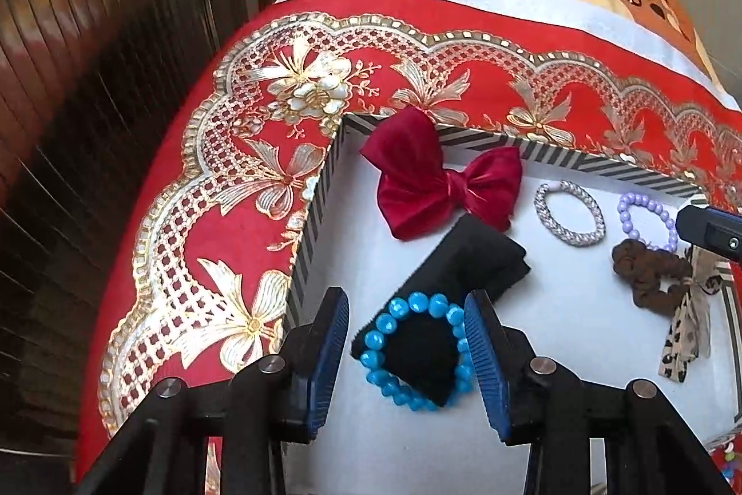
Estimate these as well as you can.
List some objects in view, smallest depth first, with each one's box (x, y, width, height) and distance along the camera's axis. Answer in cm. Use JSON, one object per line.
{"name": "black folded cloth", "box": [351, 214, 179, 192], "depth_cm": 15.8}
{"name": "blue bead bracelet", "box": [359, 292, 115, 119], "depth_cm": 15.8}
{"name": "leopard print ribbon", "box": [658, 247, 65, 136], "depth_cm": 17.8}
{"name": "brown scrunchie", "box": [612, 239, 80, 79], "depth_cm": 20.2}
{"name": "red hair bow", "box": [361, 106, 161, 134], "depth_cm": 21.9}
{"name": "gray braided bracelet", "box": [534, 180, 72, 67], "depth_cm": 22.9}
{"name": "purple bead bracelet", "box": [617, 193, 61, 60], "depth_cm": 25.7}

